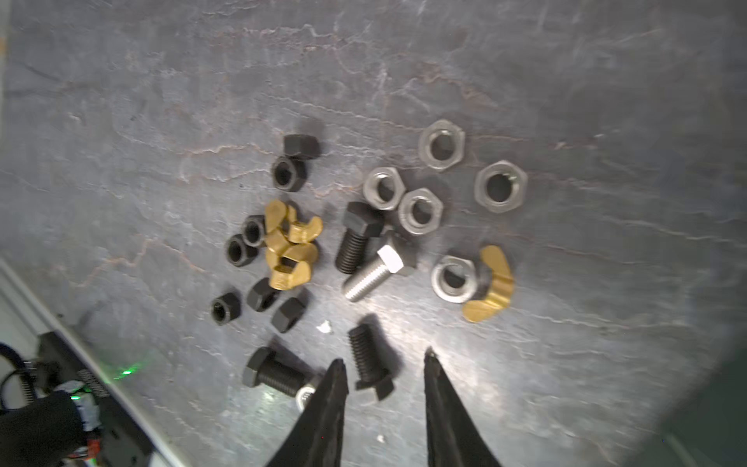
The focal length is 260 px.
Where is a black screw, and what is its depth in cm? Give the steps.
Position in the image: (268, 372)
Opposite edges: (249, 360), (294, 395)
Size in the image = √((294 - 249)² + (395 - 360)²) = 57 px
Real size ≈ 4.0 cm
Distance from the camera = focal length × real size / size in the image = 260 × 4.0 / 57 = 18.2 cm
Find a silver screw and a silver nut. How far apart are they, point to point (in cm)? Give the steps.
Silver screw: pixel (395, 260), depth ≈ 14.5 cm
Silver nut: pixel (514, 176), depth ≈ 13.4 cm
Difference across the image ≈ 7.2 cm
Depth difference = 14.5 - 13.4 = 1.1 cm
Distance = √(difference across the image² + depth difference²) = √(7.2² + 1.1²) = 7.3 cm
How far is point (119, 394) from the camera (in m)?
0.289
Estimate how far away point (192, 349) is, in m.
0.243
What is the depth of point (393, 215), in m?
0.165
